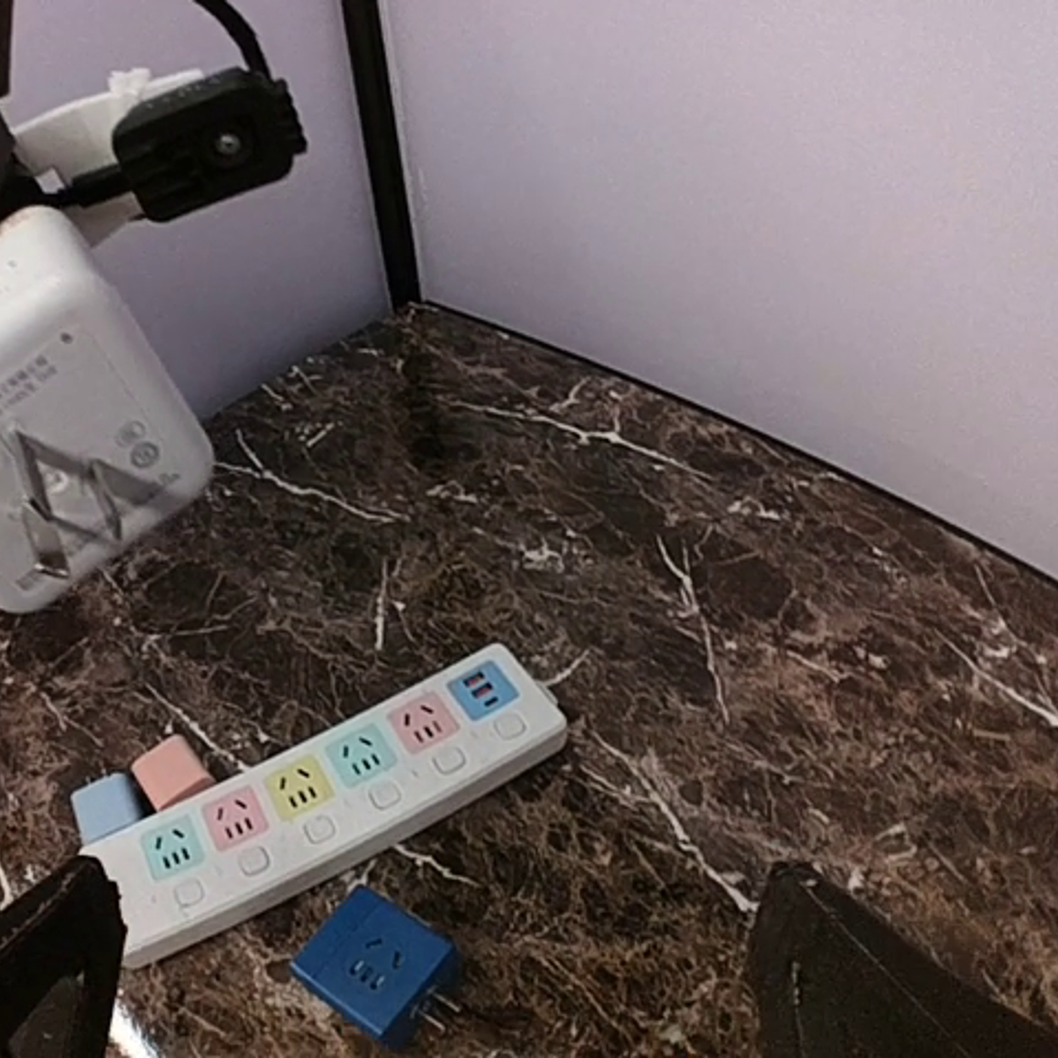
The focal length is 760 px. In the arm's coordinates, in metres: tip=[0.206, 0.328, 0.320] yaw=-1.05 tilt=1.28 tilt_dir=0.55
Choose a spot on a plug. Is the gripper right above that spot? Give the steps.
Plug: pixel (378, 964)
Where the gripper would land: below the image
Gap right in the image ≈ -0.056 m
Gap up in the image ≈ 0.060 m
Image right, in the arm's axes = (cos(yaw), sin(yaw)) = (cos(-1.05), sin(-1.05)) = (0.498, -0.867)
Image up, in the arm's axes = (-sin(yaw), cos(yaw)) = (0.867, 0.498)
Move = gap right × image right + gap up × image up = -0.056 × (0.498, -0.867) + 0.060 × (0.867, 0.498) = (0.024, 0.078) m
Goal = tip + move = (0.206, 0.328) + (0.024, 0.078) = (0.230, 0.406) m
Distance to move = √(0.024² + 0.078²) = 0.082 m
Lined up (within 0.02 m)? 0.082 ≥ 0.02, so no
